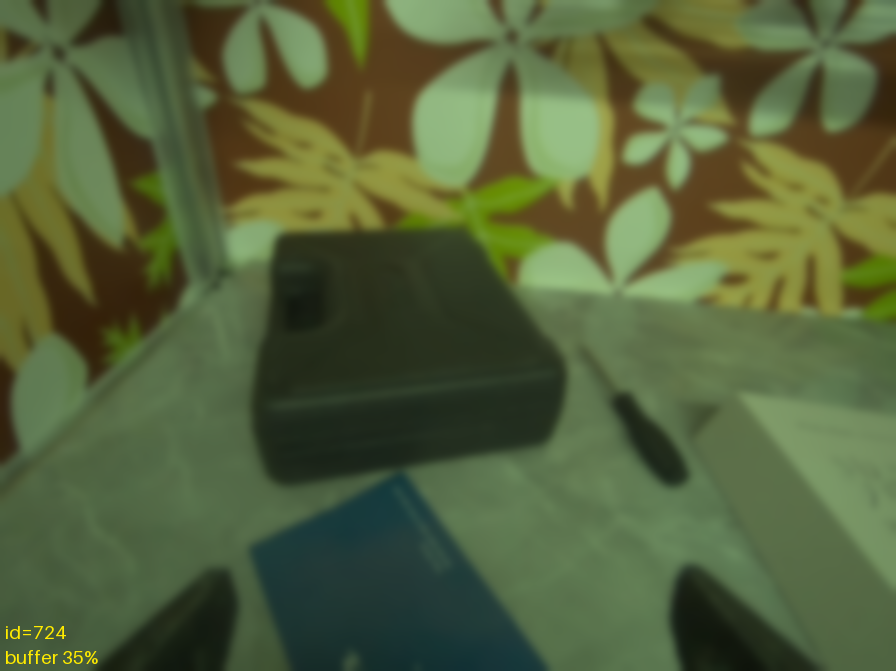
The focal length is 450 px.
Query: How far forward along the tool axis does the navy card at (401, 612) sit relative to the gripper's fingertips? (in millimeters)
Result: Approx. 76 mm.
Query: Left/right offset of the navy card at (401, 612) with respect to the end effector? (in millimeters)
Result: Left by 23 mm.
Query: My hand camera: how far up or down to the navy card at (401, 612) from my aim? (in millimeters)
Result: Down by 118 mm.
